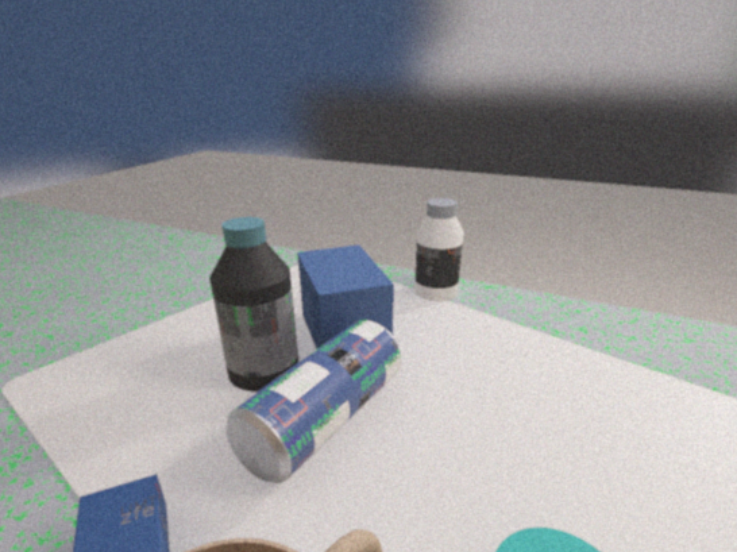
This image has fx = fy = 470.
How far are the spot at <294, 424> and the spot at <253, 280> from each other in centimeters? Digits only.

11

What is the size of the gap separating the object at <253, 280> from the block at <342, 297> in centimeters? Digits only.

2

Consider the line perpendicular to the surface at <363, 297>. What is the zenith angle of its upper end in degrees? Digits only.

90

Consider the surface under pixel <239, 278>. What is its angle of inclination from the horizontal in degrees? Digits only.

56

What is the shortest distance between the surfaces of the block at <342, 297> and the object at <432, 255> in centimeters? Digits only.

7

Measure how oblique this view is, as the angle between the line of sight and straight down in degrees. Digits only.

66

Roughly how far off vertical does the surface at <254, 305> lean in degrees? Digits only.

1

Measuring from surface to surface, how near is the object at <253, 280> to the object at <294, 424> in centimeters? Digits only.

3

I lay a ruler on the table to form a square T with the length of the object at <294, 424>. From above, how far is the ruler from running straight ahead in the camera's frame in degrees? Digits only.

56

